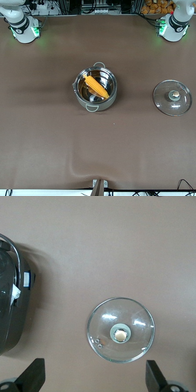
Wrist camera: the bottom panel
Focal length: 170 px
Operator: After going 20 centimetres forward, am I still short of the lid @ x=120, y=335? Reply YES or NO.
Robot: YES.
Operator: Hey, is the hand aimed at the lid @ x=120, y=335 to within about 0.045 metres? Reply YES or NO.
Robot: NO.
